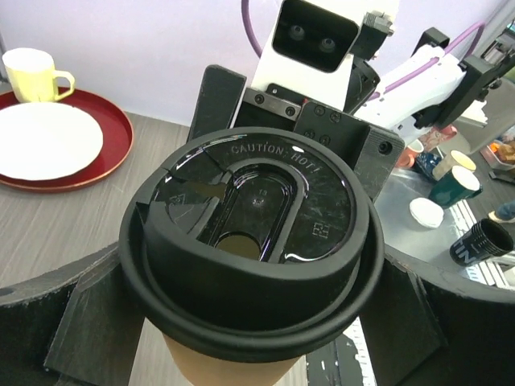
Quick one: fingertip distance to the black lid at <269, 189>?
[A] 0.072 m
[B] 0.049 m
[B]
